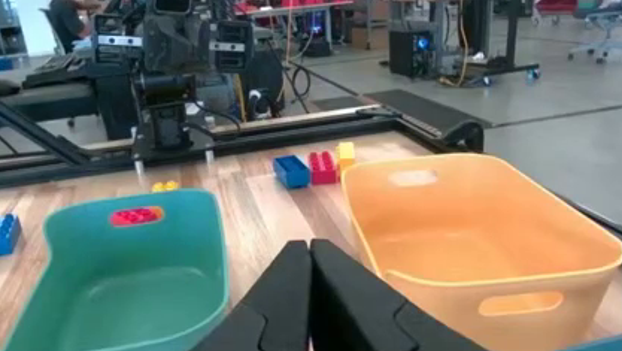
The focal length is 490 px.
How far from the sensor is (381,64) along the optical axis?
17.743ft

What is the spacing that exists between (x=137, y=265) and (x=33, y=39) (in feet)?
16.360

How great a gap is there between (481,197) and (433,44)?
4767 mm

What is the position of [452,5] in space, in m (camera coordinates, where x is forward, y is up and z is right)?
(4.865, 1.664, 1.372)

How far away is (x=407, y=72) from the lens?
505.1 centimetres

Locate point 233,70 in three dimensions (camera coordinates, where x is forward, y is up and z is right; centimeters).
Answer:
(60.8, 13.3, -10.0)

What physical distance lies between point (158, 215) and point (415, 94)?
4146mm

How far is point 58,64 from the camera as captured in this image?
1.147 meters

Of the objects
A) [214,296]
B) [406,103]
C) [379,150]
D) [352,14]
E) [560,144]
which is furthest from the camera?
[352,14]

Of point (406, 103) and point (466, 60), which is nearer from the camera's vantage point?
point (406, 103)

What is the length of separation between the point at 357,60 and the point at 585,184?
335.8 cm

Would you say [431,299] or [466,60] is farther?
[466,60]

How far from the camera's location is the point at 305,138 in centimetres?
77.8

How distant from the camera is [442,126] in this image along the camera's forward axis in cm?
73.8

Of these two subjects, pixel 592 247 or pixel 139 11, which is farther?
pixel 139 11

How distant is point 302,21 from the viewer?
5.216 metres

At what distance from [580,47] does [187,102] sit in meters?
5.571

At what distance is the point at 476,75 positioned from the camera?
472.9 cm

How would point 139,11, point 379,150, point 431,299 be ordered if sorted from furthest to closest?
point 379,150 → point 139,11 → point 431,299

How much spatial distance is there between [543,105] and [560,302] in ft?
13.090

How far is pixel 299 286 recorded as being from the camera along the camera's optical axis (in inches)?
3.17

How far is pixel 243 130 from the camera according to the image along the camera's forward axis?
2.645ft

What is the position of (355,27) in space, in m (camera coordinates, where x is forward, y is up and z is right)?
(5.326, 1.608, 0.474)
